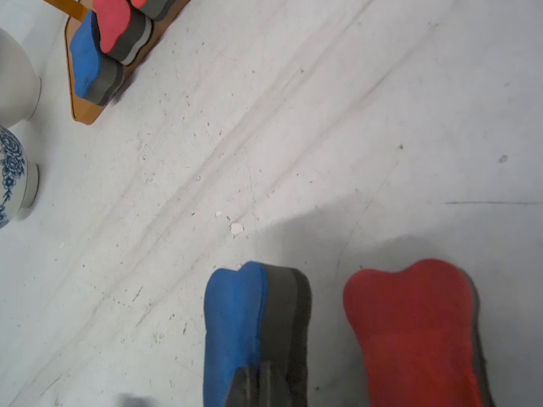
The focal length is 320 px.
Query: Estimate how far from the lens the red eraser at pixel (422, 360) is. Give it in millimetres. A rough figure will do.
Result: 93 mm
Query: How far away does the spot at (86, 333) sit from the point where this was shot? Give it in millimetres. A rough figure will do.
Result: 236 mm
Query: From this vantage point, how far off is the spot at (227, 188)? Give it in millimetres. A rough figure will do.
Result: 177 mm
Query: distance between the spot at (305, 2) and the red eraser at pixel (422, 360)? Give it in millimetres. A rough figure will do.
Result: 157 mm
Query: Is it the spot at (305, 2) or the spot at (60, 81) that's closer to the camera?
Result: the spot at (305, 2)
